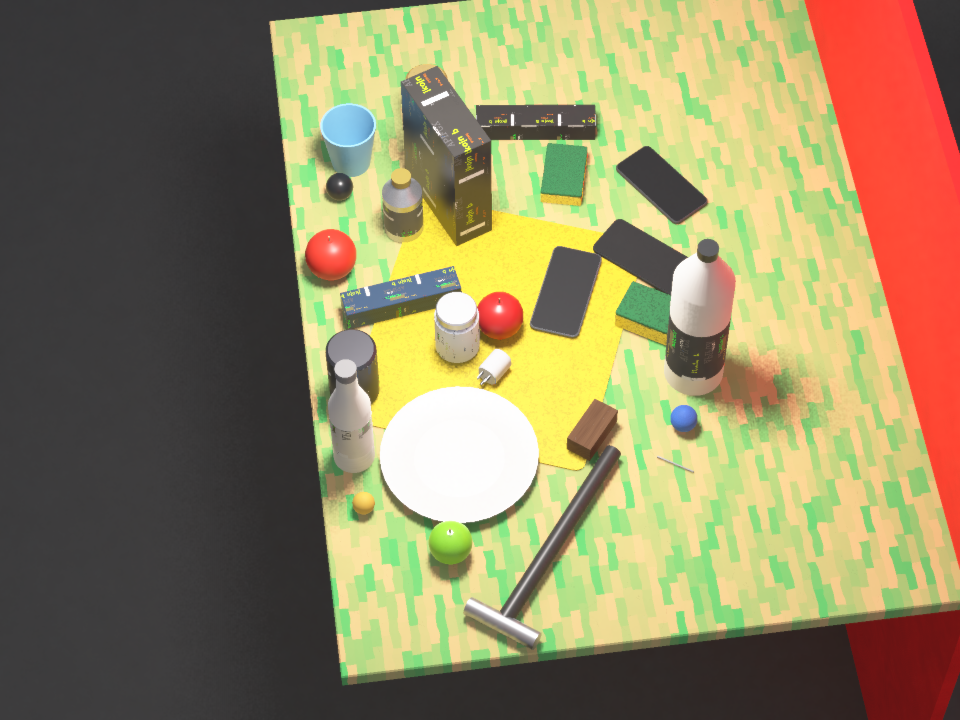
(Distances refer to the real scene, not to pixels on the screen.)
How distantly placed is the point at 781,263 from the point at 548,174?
0.39m

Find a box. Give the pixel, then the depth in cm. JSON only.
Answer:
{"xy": [398, 297], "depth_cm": 358.9}

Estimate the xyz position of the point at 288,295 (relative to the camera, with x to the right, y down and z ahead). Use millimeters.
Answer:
(-367, -124, 4599)

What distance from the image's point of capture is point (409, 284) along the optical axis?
360.2 cm

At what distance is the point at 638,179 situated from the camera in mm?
3748

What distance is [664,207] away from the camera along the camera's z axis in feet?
12.20

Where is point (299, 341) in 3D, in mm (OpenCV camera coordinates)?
(-341, -35, 4540)

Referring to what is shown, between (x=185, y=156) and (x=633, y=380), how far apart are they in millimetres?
1541

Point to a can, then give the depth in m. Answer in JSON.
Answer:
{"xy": [358, 353], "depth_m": 3.449}

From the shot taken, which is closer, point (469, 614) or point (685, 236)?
point (469, 614)

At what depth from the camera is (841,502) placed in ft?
11.27

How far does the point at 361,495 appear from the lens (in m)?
3.41

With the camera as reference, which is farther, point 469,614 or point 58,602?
point 58,602

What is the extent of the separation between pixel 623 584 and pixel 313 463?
1151 mm

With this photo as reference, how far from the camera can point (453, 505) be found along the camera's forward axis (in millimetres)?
3424

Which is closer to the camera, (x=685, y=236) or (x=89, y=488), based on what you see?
(x=685, y=236)

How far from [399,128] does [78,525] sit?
1.03 metres

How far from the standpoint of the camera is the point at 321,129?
12.142 ft

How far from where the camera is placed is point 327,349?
3454mm
